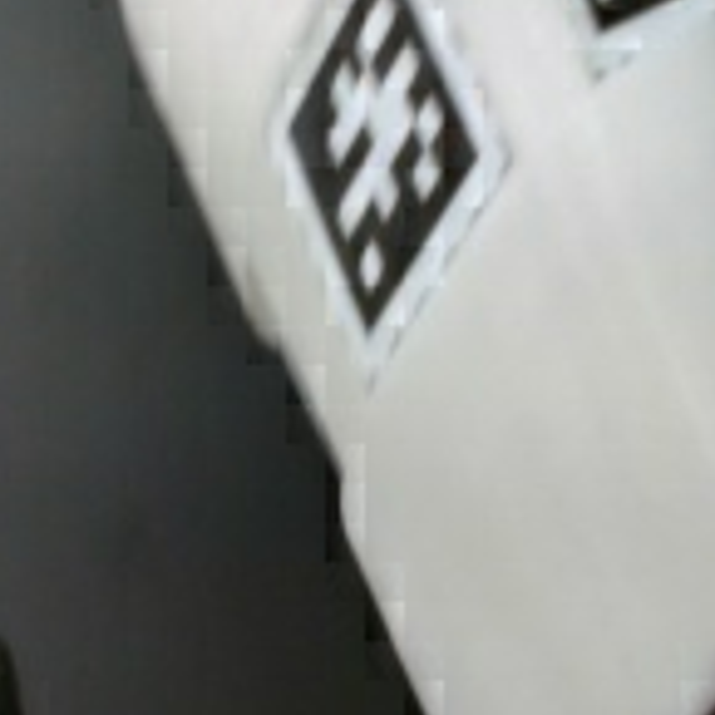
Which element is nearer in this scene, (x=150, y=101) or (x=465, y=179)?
(x=465, y=179)

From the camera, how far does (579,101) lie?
84 mm

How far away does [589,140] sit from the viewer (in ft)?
0.28

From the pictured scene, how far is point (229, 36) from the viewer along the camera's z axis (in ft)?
0.34

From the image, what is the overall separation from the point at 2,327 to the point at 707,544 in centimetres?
15.9

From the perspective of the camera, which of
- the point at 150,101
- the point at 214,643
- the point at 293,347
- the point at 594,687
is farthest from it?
the point at 150,101

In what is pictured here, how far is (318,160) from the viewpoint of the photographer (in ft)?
0.32

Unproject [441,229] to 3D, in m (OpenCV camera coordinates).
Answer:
(0.010, -0.008, 0.089)

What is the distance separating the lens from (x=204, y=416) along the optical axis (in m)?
0.17

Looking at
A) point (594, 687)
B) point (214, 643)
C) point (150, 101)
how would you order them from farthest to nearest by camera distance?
point (150, 101)
point (214, 643)
point (594, 687)

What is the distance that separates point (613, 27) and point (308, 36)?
35 mm

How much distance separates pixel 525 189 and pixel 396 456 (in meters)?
0.02

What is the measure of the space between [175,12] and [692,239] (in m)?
0.07

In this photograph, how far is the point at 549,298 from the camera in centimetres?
8.4

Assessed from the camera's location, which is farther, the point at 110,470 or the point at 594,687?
the point at 110,470

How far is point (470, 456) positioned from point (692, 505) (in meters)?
0.02

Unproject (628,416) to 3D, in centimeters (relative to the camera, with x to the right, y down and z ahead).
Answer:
(2.8, 0.3, 8.2)

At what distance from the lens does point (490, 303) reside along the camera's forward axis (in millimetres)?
87

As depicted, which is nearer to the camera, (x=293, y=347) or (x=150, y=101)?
(x=293, y=347)

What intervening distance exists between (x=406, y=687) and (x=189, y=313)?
69 millimetres

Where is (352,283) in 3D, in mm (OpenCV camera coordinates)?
(-1, -5, 95)

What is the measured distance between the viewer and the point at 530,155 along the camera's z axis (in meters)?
0.09

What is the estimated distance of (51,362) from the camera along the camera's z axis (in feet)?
0.59
